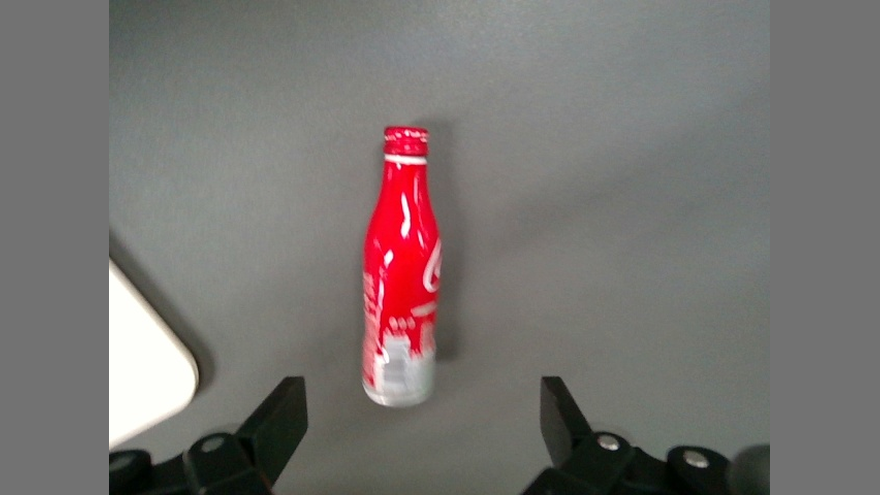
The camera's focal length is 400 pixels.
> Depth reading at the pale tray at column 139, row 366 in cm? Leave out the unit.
29.3
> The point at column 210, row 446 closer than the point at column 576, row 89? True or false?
True.
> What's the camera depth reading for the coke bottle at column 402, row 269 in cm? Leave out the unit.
23.2
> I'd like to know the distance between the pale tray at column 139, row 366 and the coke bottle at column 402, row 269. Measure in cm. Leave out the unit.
22.4
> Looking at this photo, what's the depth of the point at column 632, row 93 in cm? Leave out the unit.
26.9
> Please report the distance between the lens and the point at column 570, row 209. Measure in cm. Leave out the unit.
28.9
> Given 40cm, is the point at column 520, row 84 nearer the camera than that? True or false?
True.
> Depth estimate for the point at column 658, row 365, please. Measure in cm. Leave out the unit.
32.7
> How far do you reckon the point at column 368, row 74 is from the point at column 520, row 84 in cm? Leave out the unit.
10.0
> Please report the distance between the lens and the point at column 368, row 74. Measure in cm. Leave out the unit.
25.7
